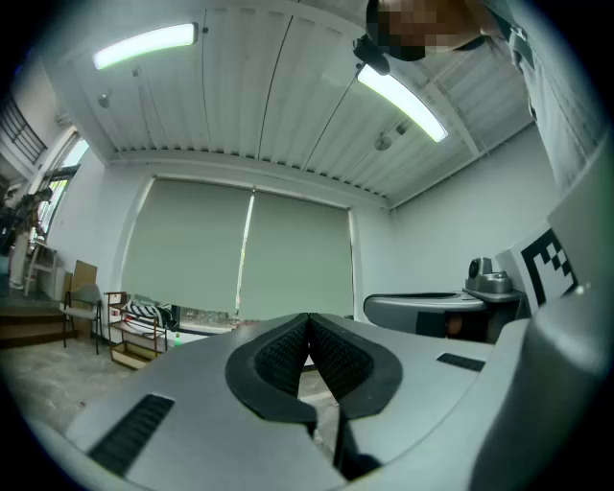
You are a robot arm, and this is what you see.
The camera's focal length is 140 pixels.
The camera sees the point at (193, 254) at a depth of 1.8 m.
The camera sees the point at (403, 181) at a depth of 2.6 m.
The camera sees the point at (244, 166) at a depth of 2.1 m.
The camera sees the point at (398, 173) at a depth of 2.4 m.
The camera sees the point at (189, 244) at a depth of 1.8 m.
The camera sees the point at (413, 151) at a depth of 1.9 m.
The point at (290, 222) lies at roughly 2.5 m from the camera.
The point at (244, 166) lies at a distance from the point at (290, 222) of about 1.2 m.
